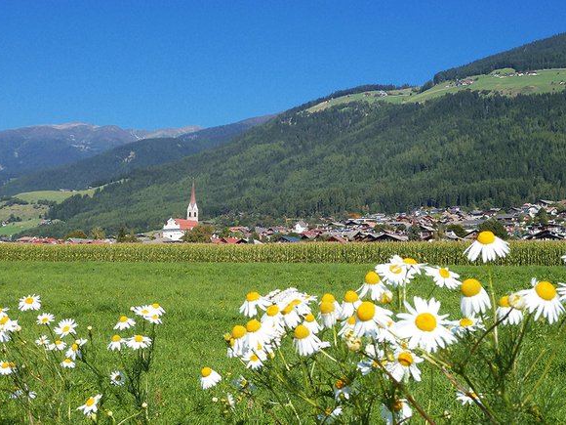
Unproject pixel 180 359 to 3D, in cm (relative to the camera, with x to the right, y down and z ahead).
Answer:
(-173, 247, 876)

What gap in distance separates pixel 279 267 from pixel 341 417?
2743 cm

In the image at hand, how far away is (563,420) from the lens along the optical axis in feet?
17.2

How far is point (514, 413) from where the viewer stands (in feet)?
6.09

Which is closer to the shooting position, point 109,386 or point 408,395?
point 408,395

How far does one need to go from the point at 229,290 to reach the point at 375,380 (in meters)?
16.9

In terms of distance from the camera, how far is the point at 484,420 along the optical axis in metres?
2.04

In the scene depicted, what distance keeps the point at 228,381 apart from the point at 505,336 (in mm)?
4502

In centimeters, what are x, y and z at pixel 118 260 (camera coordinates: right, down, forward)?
(-1418, 414, 4496)

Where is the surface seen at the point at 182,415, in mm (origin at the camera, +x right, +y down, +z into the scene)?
(-1058, 2152, 5500)

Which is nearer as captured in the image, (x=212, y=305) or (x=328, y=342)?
(x=328, y=342)

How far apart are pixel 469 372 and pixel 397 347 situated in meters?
0.36

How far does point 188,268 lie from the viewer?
1194 inches

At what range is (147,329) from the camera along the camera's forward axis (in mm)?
11436

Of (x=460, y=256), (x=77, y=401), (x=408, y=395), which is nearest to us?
(x=408, y=395)

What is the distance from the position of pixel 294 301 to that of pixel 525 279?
67.7 feet

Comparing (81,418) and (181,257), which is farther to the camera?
(181,257)

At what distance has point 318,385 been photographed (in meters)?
2.49

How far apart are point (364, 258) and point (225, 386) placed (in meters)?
33.6

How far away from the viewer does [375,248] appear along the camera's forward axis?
39647 millimetres

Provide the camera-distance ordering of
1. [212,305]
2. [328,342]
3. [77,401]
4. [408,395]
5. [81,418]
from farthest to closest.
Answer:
[212,305], [77,401], [81,418], [328,342], [408,395]

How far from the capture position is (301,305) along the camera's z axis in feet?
8.56

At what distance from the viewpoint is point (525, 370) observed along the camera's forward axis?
2085mm
